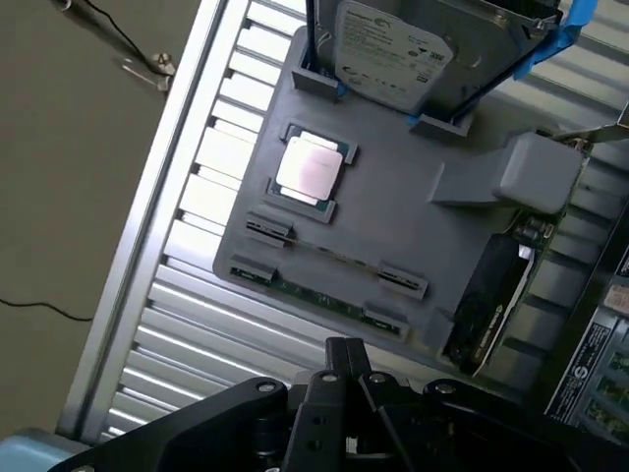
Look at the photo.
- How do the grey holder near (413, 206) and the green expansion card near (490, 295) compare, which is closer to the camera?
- I'd say the green expansion card.
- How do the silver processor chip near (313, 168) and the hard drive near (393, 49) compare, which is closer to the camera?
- I'd say the hard drive.
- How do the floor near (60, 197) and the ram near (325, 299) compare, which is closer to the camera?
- I'd say the ram.
